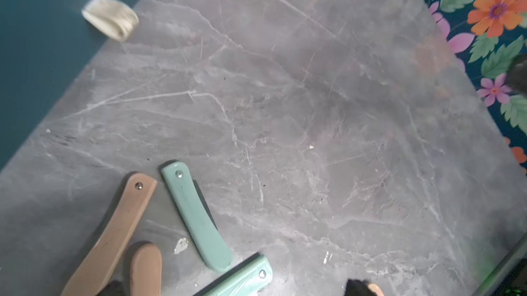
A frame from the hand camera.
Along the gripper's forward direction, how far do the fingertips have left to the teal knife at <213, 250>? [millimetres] about 91 millimetres
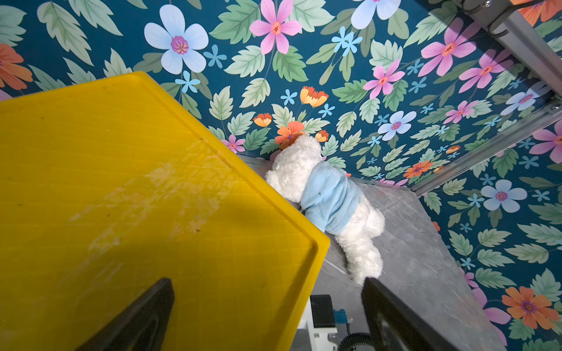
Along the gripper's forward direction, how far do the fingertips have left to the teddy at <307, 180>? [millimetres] about 275 millimetres
